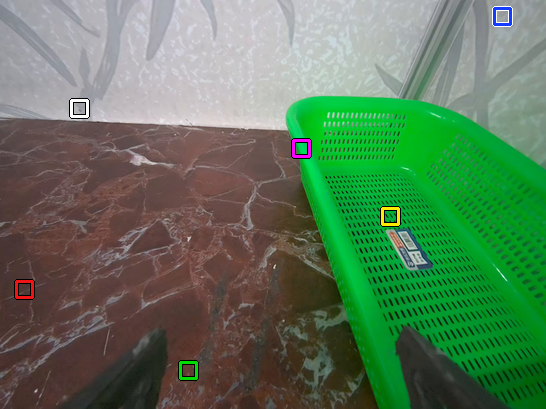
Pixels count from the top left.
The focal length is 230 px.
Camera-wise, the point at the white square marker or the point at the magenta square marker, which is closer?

Out of the point at the white square marker and the point at the magenta square marker, closest to the camera is the point at the magenta square marker.

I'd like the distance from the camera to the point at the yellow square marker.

The estimated depth of the point at the yellow square marker from the camera is 306 millimeters.

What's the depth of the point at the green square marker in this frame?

Looking through the camera, the point at the green square marker is about 184 millimeters away.

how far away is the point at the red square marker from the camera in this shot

The camera's distance to the point at the red square marker comes out to 216 millimeters.

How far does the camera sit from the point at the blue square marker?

The camera sees the point at the blue square marker at a depth of 298 millimeters.

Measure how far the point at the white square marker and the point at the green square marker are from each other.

The distance separating the point at the white square marker and the point at the green square marker is roughly 473 millimeters.

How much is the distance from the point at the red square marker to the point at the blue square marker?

In the real scene, the point at the red square marker and the point at the blue square marker are separated by 617 millimeters, point to point.

